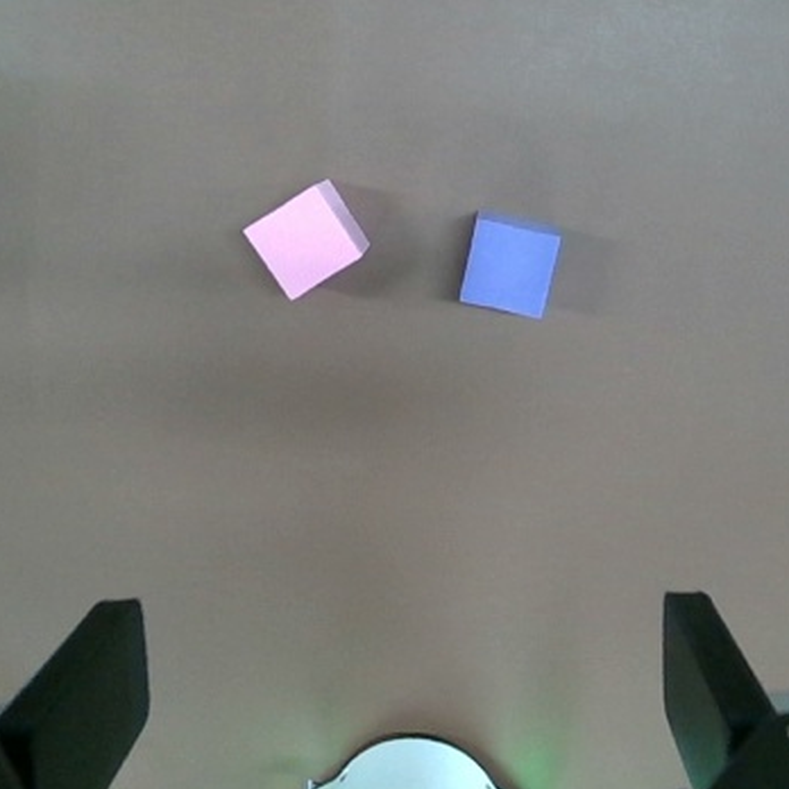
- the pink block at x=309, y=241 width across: 6.8 cm.
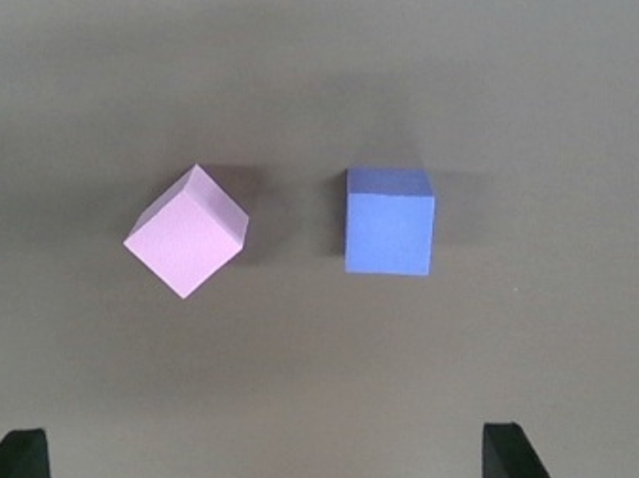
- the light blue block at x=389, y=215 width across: 5.9 cm.
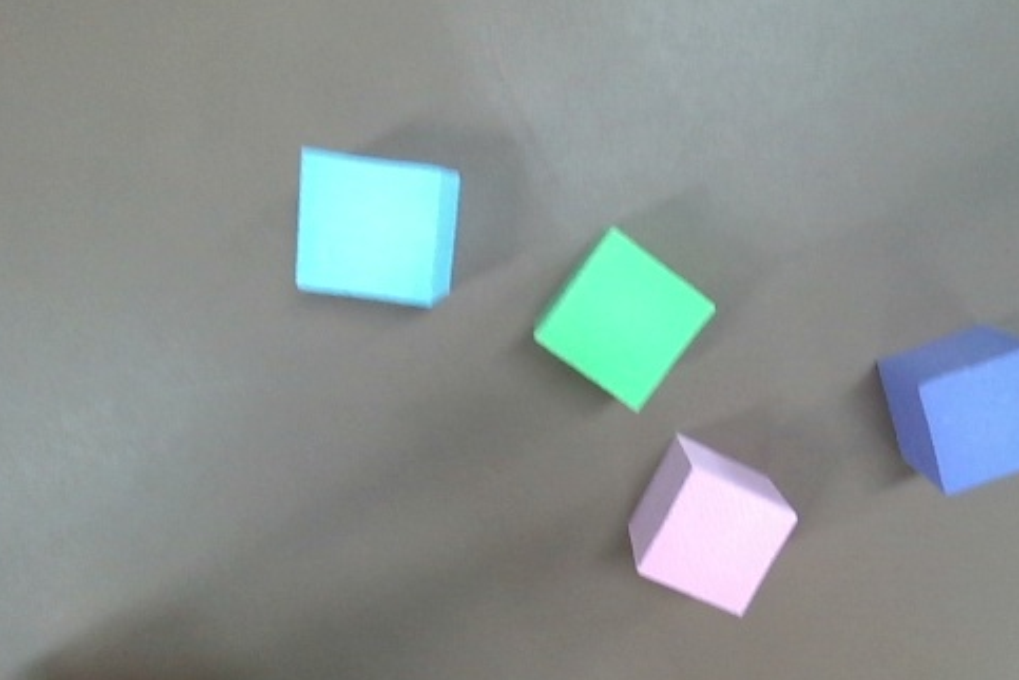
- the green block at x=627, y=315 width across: 6.0 cm.
